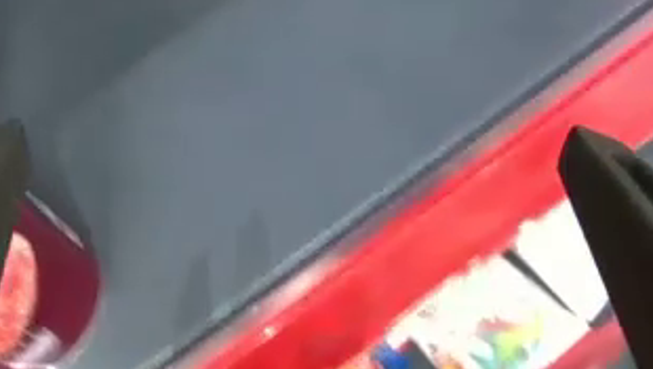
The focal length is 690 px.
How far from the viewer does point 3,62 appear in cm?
35.0

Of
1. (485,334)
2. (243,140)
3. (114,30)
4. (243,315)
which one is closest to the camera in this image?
(243,315)

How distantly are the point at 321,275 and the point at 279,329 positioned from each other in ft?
0.080

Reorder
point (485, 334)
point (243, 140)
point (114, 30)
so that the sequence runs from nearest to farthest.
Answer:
point (243, 140) → point (114, 30) → point (485, 334)

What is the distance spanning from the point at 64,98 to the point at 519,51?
0.681 ft

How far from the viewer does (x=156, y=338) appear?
246 mm

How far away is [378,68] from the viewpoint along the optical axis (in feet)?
0.942

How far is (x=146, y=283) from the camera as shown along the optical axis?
0.848ft

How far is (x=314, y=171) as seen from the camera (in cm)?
26.8

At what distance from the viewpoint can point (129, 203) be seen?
28.1 centimetres

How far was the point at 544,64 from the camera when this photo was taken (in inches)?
10.57

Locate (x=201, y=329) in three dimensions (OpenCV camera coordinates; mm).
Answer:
(-45, 52, 244)

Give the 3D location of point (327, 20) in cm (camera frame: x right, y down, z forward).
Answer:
(0.0, -7.3, 30.9)

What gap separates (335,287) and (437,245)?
0.135ft

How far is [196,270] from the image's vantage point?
25.7cm

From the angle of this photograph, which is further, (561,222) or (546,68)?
(561,222)

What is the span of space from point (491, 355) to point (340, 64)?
0.406 m

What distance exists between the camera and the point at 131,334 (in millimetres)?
248

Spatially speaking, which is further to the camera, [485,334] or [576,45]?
[485,334]

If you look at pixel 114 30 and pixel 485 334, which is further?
pixel 485 334

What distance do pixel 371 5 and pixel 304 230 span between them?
0.369 ft

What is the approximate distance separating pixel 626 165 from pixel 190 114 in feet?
0.693

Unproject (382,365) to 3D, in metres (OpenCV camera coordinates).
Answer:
(0.048, 0.163, 0.628)
